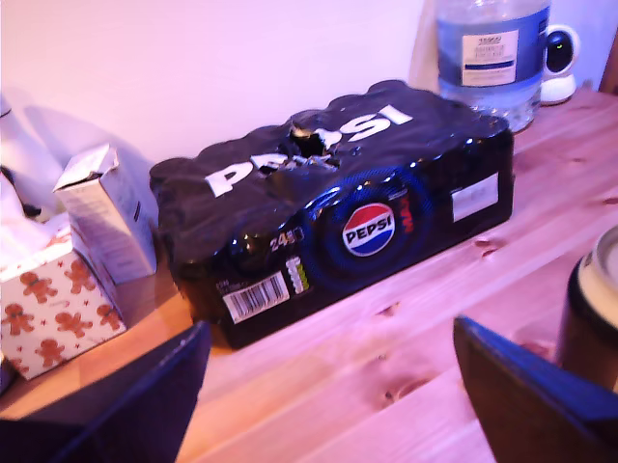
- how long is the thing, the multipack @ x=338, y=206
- approx. 375 mm
